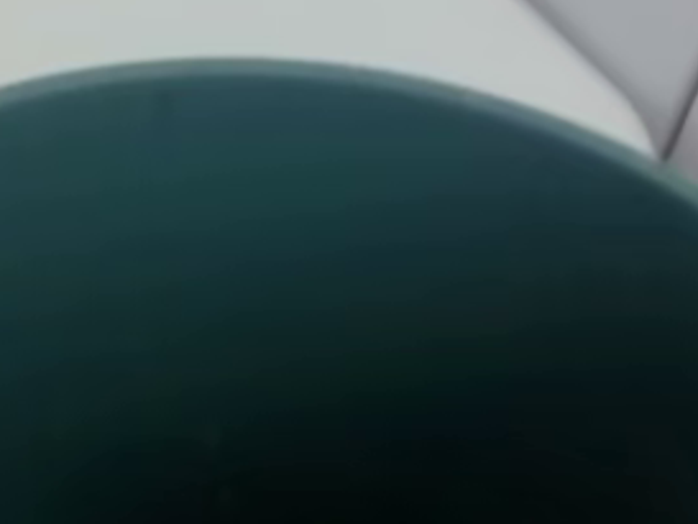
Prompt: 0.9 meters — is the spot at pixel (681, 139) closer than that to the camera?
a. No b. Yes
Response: b

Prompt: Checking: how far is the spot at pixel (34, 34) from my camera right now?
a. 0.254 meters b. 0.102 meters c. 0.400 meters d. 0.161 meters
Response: c

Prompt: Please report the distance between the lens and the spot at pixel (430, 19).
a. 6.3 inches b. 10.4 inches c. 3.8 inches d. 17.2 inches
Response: d

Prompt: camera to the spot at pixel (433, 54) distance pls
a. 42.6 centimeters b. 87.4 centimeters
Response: a

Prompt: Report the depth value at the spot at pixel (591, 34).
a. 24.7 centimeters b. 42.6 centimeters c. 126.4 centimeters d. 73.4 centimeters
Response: b

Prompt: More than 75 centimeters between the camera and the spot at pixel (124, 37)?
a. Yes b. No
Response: b

